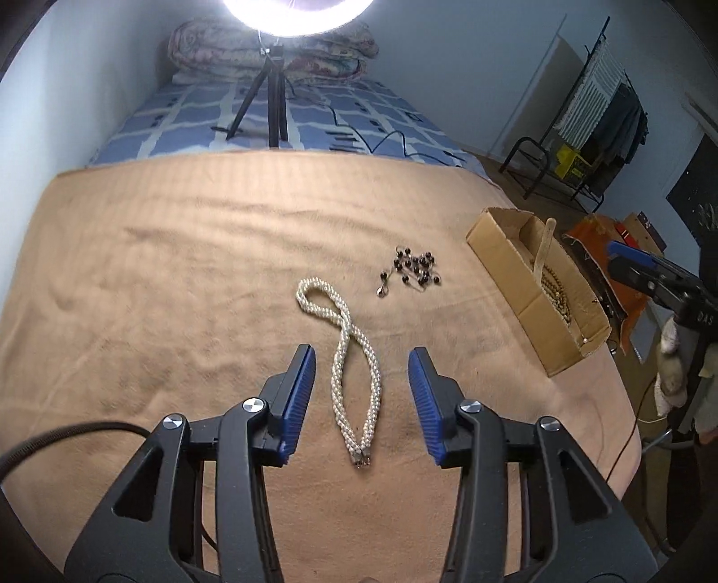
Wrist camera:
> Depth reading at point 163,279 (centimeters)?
~22.3 cm
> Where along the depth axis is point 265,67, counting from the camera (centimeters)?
~32.9 cm
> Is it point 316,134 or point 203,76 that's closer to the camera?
Point 316,134
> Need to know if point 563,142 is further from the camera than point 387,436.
Yes
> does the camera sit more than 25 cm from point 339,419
No
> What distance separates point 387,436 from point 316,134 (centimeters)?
~56.3 cm
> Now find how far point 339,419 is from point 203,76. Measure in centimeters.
~103.6 cm
